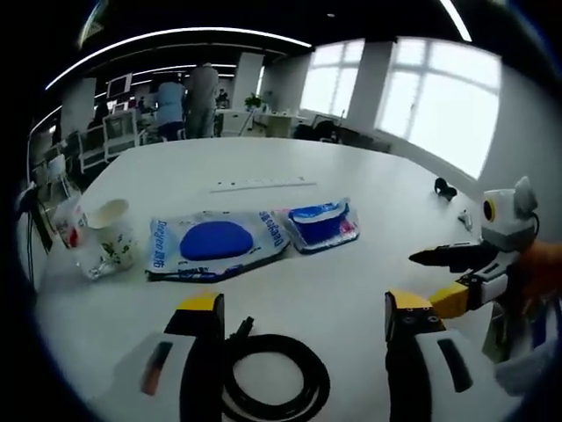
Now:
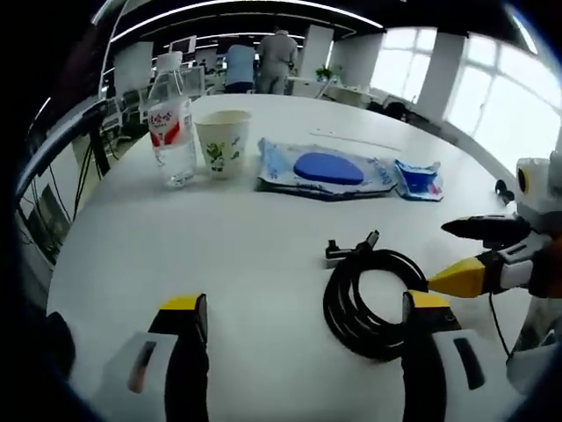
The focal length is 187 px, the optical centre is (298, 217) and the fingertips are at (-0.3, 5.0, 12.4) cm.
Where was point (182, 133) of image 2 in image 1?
[80, 236]
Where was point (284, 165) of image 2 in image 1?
[173, 246]
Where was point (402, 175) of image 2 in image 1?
[297, 229]
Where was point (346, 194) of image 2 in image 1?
[228, 272]
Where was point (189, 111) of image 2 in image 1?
[81, 214]
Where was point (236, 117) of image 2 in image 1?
[114, 214]
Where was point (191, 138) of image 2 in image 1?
[91, 235]
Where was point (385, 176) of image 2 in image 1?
[276, 235]
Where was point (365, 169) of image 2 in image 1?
[256, 230]
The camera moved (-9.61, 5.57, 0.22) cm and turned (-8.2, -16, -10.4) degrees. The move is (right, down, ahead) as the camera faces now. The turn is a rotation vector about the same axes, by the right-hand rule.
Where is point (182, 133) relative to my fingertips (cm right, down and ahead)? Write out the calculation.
Same point in image 1: (80, 236)
Lens distortion: too large to triangulate
Estimated depth ~ 16.9 cm
Right of the camera ~ -13.5 cm
Down from the camera ~ -9.7 cm
From the fingertips = (right, down, depth) - fingertips = (-13.5, -9.7, 16.9) - (-0.3, 5.0, 12.4) = (-13.2, -14.7, 4.5) cm
Between the fingers? no
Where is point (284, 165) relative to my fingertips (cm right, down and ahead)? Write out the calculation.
Same point in image 1: (173, 246)
Lens distortion: too large to triangulate
Estimated depth ~ 26.7 cm
Right of the camera ~ -2.0 cm
Down from the camera ~ -7.6 cm
From the fingertips = (right, down, depth) - fingertips = (-2.0, -7.6, 26.7) - (-0.3, 5.0, 12.4) = (-1.7, -12.6, 14.3) cm
Between the fingers? no
